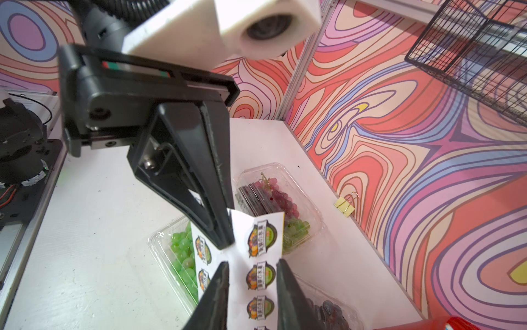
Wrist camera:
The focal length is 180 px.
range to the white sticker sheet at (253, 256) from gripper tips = 1.2 cm
